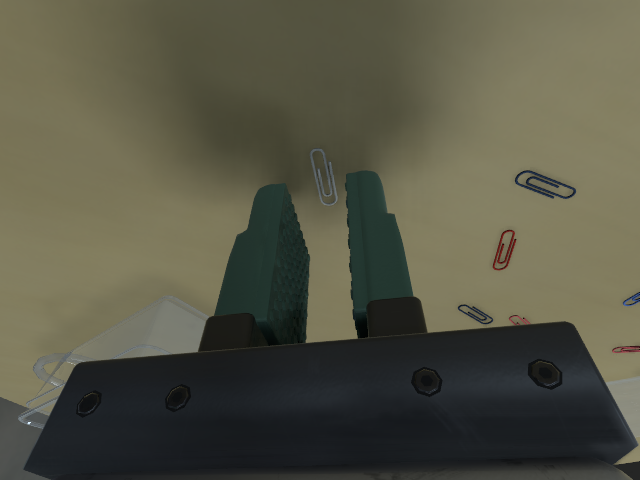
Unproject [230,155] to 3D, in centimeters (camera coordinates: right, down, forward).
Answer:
(-3.5, -3.3, 14.5)

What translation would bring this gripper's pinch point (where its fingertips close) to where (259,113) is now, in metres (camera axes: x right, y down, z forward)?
(-0.024, -0.039, 0.002)

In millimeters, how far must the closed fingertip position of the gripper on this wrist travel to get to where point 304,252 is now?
14

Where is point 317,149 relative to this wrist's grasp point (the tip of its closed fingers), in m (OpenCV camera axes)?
(-0.003, -0.028, 0.011)

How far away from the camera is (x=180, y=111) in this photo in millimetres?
133

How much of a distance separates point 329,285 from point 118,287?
119 mm

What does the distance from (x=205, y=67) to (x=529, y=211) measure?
14.4cm

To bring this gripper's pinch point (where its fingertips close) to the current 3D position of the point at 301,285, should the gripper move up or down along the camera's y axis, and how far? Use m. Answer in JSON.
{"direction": "down", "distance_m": 0.022}

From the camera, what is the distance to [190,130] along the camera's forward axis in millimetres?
138

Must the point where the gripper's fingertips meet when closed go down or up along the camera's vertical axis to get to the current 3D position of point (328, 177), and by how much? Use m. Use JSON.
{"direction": "up", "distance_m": 0.019}

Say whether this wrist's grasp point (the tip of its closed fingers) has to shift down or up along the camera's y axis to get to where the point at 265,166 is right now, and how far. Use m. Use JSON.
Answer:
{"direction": "up", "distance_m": 0.023}

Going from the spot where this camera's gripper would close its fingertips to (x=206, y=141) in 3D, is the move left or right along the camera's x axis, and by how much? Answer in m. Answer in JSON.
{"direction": "left", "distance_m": 0.046}

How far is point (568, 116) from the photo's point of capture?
132 mm

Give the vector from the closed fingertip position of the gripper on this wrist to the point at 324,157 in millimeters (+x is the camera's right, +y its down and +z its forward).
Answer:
(0, -25, 13)

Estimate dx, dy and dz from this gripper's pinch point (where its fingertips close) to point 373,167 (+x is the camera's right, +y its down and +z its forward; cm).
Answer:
(1.9, -2.2, 1.7)

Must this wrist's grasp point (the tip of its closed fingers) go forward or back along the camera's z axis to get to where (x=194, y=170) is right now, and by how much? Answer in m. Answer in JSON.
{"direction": "forward", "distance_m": 0.020}

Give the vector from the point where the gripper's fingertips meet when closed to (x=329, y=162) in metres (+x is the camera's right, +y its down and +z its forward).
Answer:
(0.002, -0.024, 0.014)

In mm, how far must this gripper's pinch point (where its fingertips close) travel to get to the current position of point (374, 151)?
35

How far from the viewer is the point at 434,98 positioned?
12.8 centimetres
